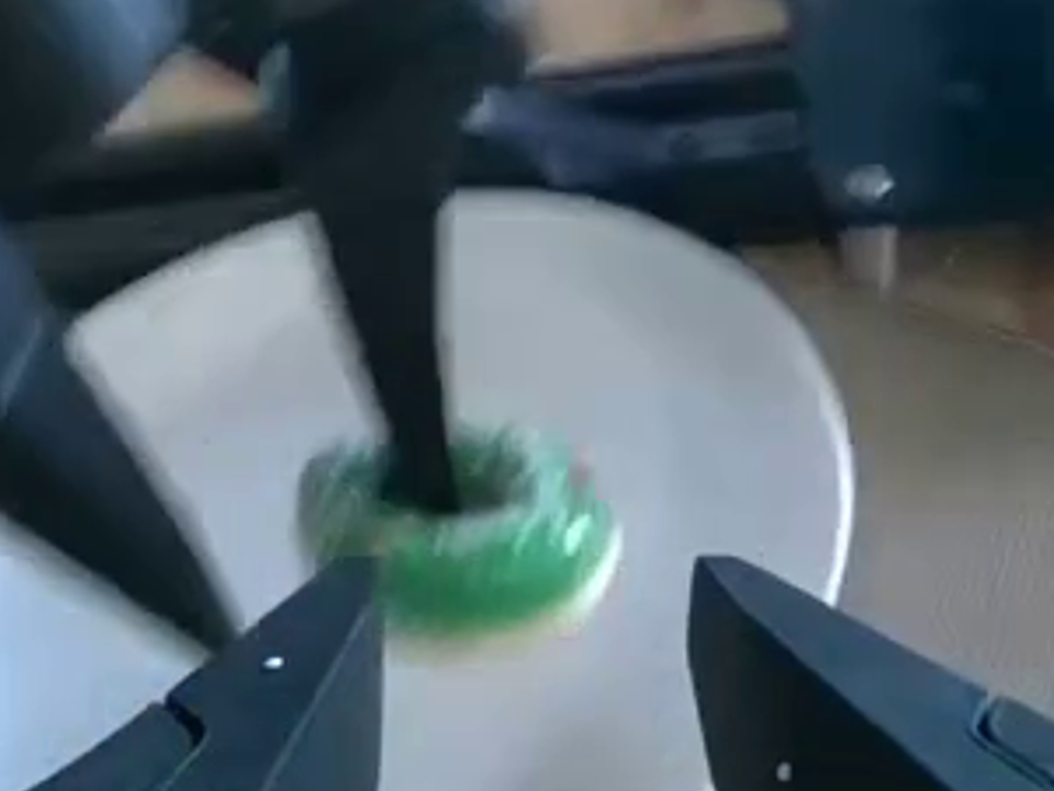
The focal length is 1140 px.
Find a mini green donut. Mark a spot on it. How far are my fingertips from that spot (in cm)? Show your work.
Where the fingertips would meet: at (558, 603), depth ≈ 10.9 cm
Mini green donut: at (498, 551), depth ≈ 15.1 cm
Forward = object depth - fingertip depth = 15.1 - 10.9 = 4.2 cm
Right of the fingertips ≈ -0.4 cm
Down from the fingertips ≈ 0.0 cm
Total distance = √(forward² + right² + down²) = √(4.2² + (-0.4)² + 0.0²) = 4.2 cm
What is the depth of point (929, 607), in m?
0.200
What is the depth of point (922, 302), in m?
0.258
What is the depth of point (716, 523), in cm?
20.6
